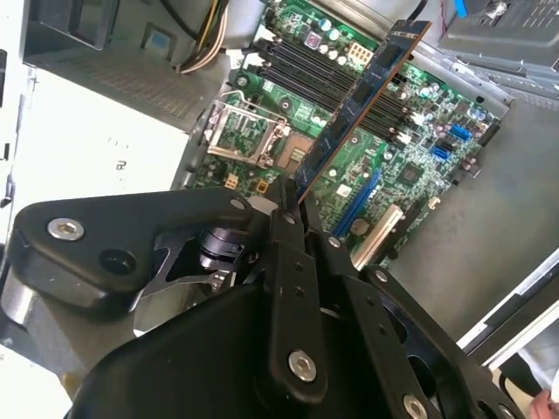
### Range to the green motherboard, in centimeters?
34cm

